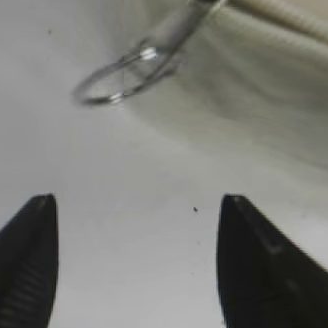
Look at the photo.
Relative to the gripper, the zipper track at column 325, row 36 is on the right.
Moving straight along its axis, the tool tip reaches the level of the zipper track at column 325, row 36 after 0.6 cm.
